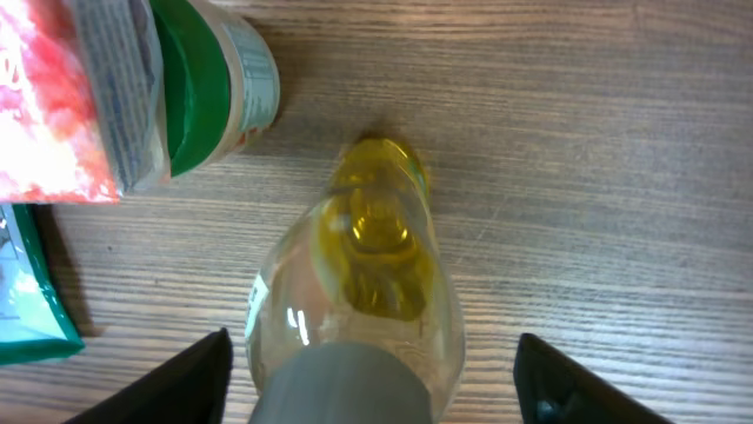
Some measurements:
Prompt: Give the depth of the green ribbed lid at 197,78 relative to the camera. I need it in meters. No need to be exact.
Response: Its depth is about 0.11 m.

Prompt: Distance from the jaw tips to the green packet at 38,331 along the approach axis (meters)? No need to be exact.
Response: Estimated 0.11 m.

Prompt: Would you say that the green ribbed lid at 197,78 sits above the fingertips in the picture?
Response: Yes.

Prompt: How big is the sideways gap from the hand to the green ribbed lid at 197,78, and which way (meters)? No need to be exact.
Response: 0.05 m to the left, approximately.

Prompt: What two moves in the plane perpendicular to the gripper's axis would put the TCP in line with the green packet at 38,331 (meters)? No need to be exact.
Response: Shift 0.21 m to the left and 0.09 m down.

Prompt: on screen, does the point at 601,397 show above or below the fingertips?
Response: The point at 601,397 appears below the fingertips in the picture.

